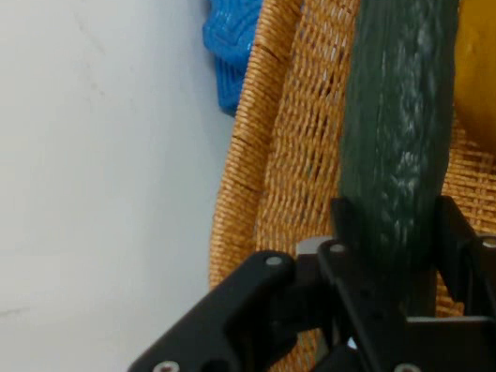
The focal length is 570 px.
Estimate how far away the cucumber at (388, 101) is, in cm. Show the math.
Actual span ~ 3.5 cm
Edge pixels: (346, 97), (452, 109)
Span in pixels = sqrt((452 - 346)**2 + (109 - 97)**2) = 107 px
Distance from the camera = focal length * actual span / span in pixels = 570 * 3.5 / 107 = 18.6 cm
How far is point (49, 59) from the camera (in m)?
0.369
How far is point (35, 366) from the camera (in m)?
0.324
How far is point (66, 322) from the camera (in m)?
0.346
